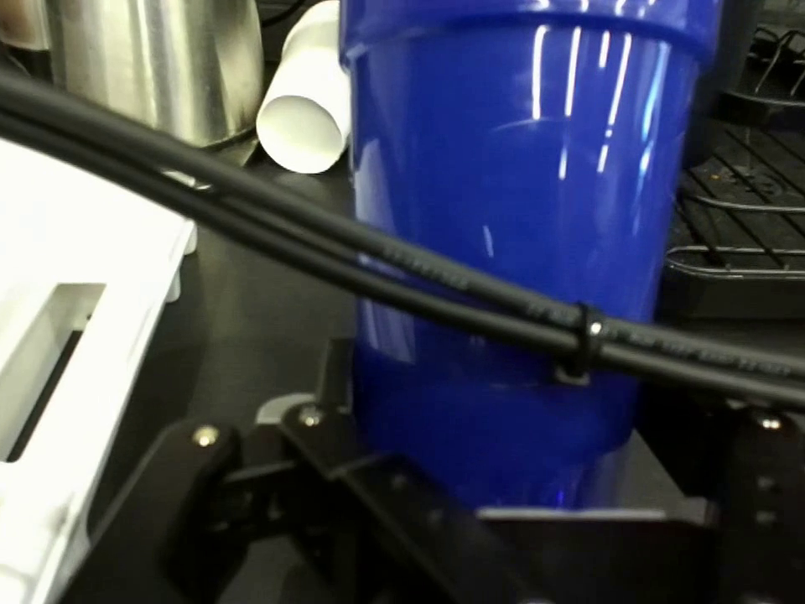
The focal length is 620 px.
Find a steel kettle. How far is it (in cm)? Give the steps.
Pixel: (163, 67)
Endpoints: (53, 73), (262, 73)
Size in the image = 262 - 53 = 209 px
Actual size: about 11.9 cm
Distance = focal length * actual size / size in the image = 620 * 11.9 / 209 = 35.3 cm
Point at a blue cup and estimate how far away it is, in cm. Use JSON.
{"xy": [498, 194], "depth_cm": 10.9}
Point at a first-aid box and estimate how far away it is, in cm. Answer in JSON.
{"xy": [38, 209], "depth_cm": 22.6}
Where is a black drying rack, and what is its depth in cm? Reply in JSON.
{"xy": [792, 294], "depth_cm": 26.9}
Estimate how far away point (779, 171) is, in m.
0.41
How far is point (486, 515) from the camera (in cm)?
9.8
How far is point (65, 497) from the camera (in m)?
0.15
